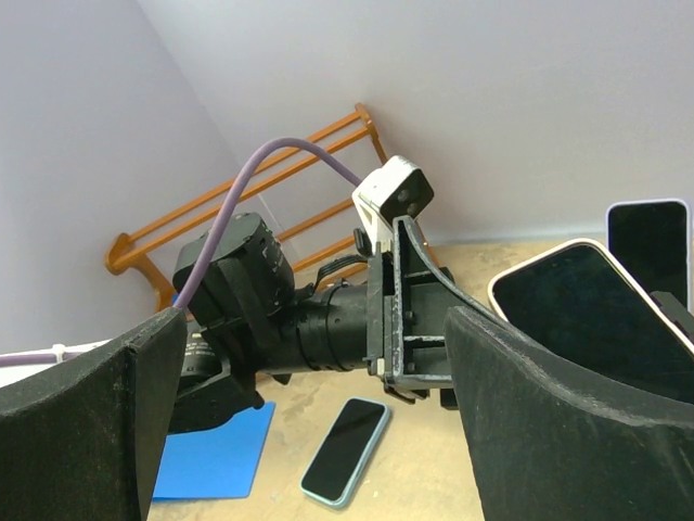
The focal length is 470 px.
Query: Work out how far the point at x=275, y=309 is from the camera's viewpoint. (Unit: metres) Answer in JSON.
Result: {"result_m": 0.308}
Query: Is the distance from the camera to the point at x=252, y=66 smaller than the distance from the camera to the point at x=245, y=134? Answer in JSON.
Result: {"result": true}
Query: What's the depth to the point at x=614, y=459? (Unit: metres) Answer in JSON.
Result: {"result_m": 0.067}
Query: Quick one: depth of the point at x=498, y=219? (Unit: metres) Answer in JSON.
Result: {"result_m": 0.831}
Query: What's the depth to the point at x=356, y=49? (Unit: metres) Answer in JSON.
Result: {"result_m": 0.722}
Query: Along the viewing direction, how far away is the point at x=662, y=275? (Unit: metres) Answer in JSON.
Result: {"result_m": 0.499}
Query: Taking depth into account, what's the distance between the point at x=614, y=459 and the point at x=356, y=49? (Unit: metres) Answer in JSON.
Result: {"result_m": 0.743}
